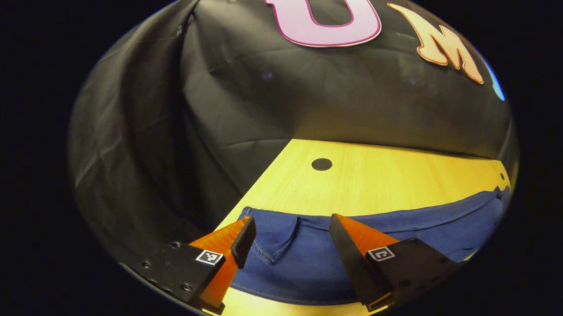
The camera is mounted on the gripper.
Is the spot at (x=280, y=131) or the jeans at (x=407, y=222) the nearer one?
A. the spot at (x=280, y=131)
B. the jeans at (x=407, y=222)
B.
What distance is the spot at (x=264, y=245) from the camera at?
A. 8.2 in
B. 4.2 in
A.
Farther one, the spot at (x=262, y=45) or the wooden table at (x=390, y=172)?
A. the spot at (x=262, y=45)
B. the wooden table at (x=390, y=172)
A.
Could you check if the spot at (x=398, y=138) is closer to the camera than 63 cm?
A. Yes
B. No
A.
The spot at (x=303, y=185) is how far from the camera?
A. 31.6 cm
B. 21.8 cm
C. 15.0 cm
A.
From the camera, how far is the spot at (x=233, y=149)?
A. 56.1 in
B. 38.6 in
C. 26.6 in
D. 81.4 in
C.
